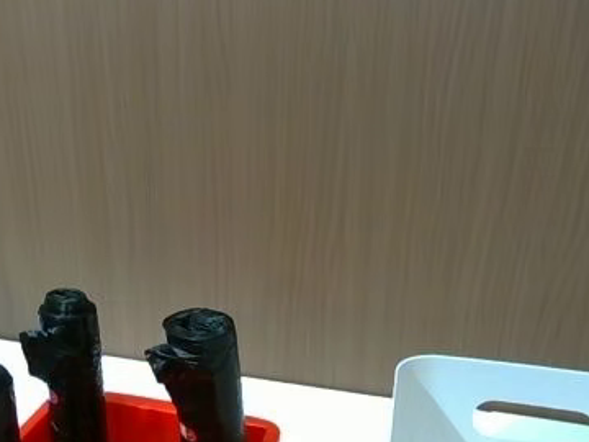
the surface at (265, 328) distance to camera = 63 cm
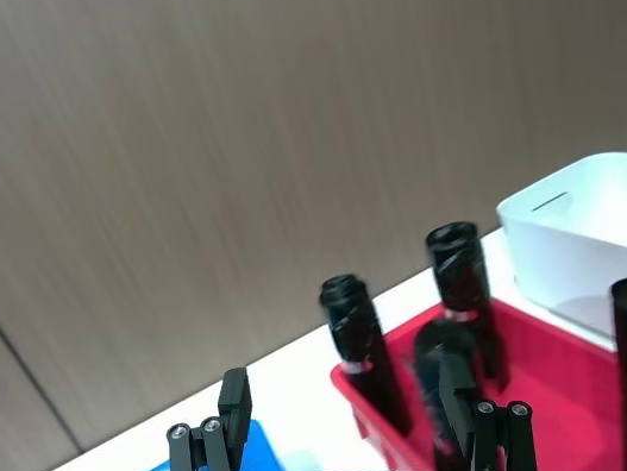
the surface at (167, 144) distance to camera = 50 cm
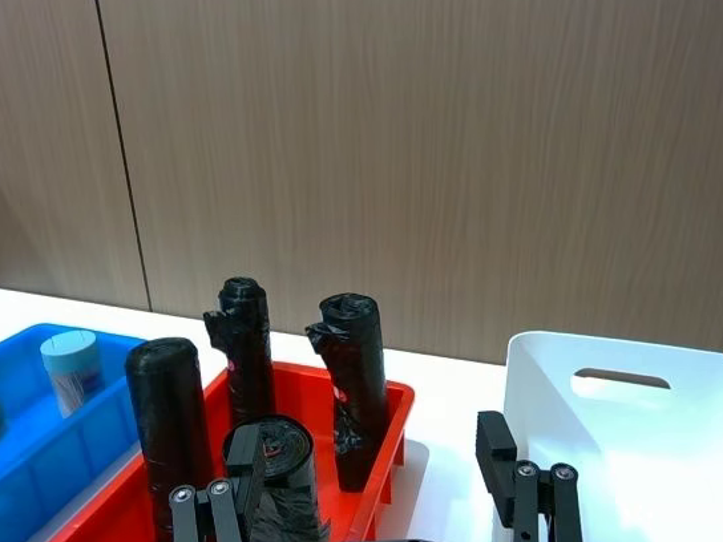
the surface at (125, 439) distance to camera = 48 cm
